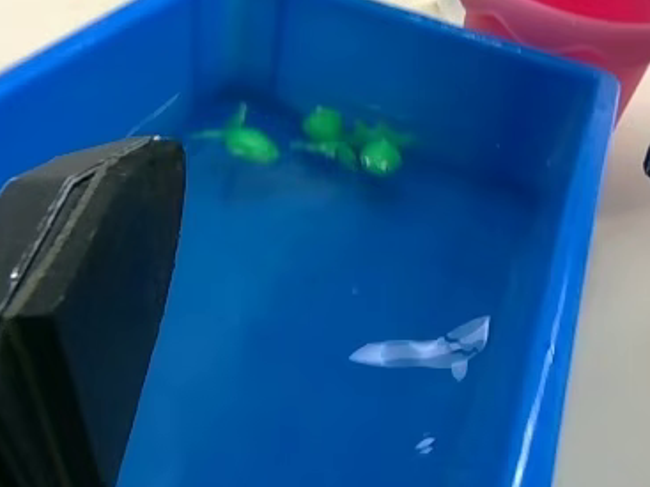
State how much farther from the camera pixel (123, 128) is than pixel (588, 188).
A: 1.6 inches B: 2.8 inches C: 0.9 inches D: 0.5 inches
B
how far away is pixel (149, 114) from pixel (165, 27)
A: 0.9 inches B: 1.5 inches C: 2.3 inches
B
depth of pixel (275, 75)
A: 28.2 inches B: 12.9 inches
B
